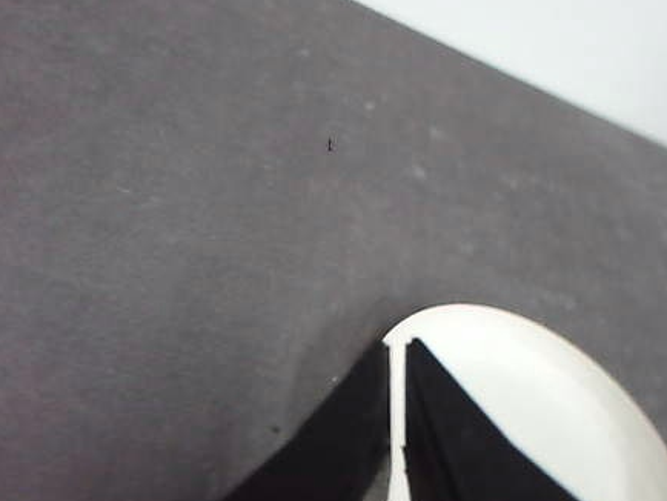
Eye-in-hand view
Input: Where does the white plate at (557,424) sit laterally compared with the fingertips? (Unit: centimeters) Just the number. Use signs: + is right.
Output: 9.3
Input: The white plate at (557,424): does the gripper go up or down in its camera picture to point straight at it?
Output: down
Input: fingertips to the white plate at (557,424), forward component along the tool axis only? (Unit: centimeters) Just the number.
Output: 23.8
